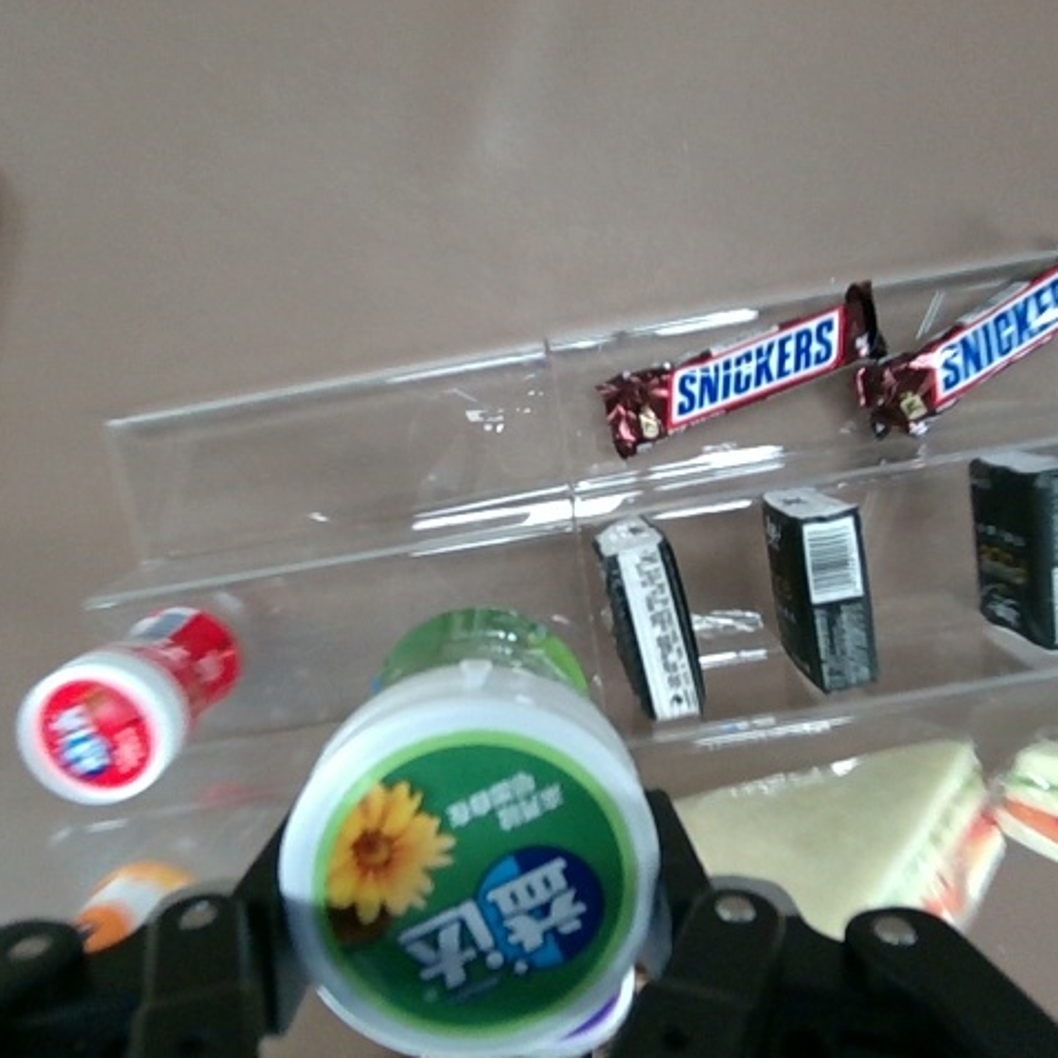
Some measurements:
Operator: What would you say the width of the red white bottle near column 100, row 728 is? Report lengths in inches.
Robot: 2.0 inches
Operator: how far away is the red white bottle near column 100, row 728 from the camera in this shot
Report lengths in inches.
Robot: 12.5 inches
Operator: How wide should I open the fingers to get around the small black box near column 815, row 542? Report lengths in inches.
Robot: 1.5 inches
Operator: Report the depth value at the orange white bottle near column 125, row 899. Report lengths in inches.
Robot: 12.8 inches
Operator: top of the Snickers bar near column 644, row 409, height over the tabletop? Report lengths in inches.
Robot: 2.0 inches
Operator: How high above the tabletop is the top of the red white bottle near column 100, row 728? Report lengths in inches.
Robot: 6.6 inches
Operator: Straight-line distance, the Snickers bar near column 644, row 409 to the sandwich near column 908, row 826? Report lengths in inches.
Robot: 8.6 inches
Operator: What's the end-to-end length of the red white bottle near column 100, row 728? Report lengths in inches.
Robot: 3.7 inches
